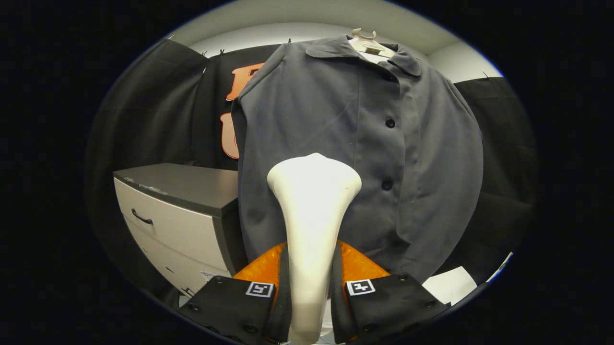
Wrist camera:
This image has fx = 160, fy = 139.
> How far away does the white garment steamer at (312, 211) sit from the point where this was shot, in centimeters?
13.2 centimeters
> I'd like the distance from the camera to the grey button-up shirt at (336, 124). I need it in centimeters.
21.6 centimeters
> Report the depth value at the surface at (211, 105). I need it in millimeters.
834 millimeters
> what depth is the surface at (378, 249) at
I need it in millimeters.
216 millimeters
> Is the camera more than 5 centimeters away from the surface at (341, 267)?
Yep
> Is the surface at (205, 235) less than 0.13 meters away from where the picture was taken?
Nope
